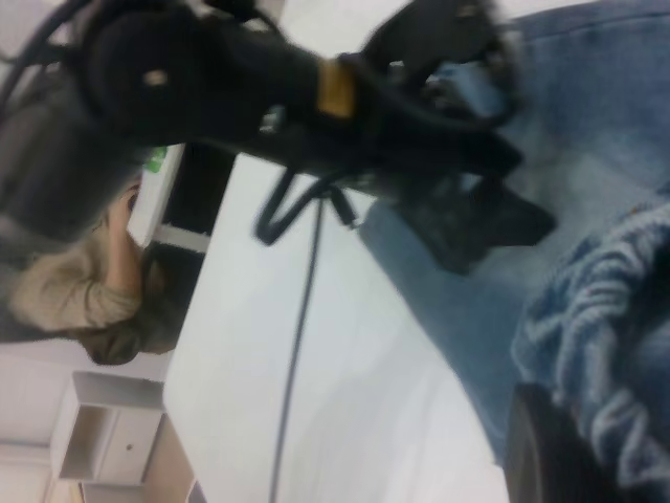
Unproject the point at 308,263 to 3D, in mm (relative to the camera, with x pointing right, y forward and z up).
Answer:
(-20, 615, -6)

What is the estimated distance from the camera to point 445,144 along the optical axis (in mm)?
315

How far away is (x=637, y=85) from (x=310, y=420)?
1.195 ft

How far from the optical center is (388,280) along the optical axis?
49.9cm

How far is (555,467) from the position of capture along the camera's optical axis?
9.5cm

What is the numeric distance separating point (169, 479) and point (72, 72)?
289.2 cm

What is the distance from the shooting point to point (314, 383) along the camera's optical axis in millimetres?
561

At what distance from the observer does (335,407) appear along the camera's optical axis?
526 millimetres

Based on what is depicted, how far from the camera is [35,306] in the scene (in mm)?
1875

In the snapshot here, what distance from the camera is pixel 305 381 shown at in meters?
0.575

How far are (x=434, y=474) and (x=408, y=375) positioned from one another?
7.1cm

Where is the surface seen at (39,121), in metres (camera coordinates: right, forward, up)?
(-0.111, 0.246, 0.052)

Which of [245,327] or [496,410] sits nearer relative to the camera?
[496,410]

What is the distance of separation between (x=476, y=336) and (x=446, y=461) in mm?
86

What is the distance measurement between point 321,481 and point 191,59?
380mm

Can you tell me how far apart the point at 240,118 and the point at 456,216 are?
130 millimetres

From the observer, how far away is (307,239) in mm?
628

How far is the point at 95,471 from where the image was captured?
302.8 centimetres

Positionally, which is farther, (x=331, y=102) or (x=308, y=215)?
(x=308, y=215)

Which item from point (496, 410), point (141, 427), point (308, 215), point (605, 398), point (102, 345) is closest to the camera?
point (605, 398)

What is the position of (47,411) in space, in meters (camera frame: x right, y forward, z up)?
(-1.348, 3.079, -0.736)

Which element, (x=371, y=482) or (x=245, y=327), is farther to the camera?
(x=245, y=327)

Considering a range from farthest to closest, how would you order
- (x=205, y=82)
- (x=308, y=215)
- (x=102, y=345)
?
(x=102, y=345)
(x=308, y=215)
(x=205, y=82)
